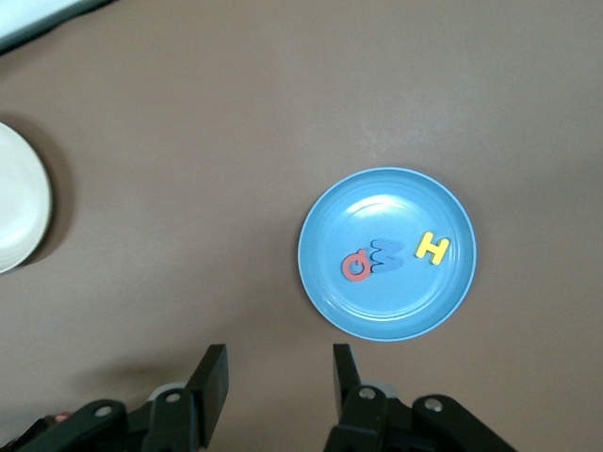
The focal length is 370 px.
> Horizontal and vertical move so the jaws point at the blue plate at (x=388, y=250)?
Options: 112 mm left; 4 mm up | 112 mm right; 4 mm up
112 mm right; 4 mm up
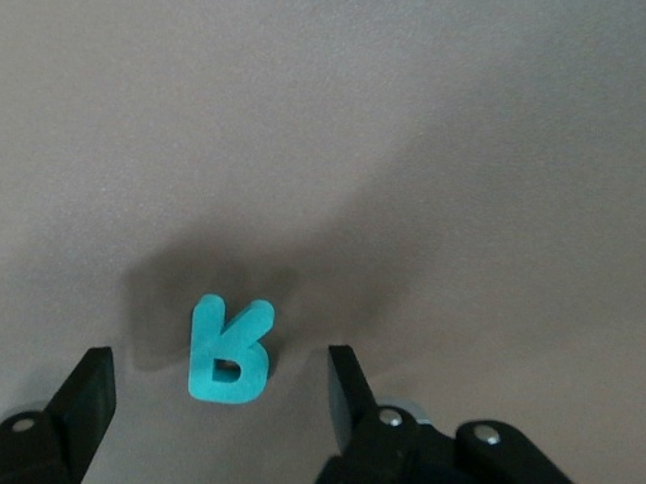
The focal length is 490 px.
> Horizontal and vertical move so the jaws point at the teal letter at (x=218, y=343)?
0 mm left; 10 mm up
